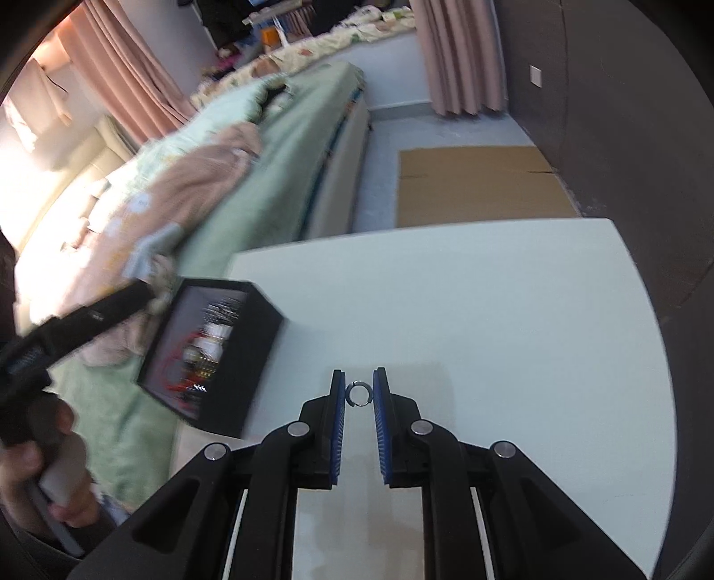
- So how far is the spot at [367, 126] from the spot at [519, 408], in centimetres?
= 145.5
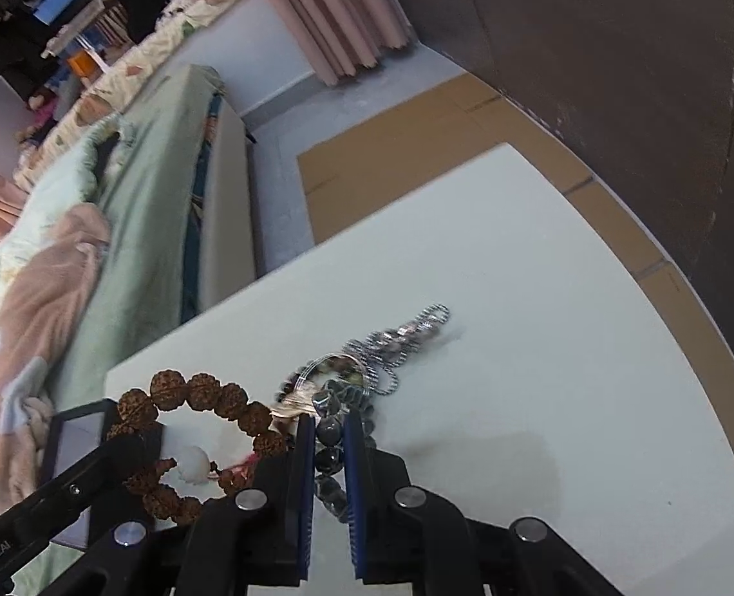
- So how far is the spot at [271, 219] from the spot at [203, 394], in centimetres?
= 111.4
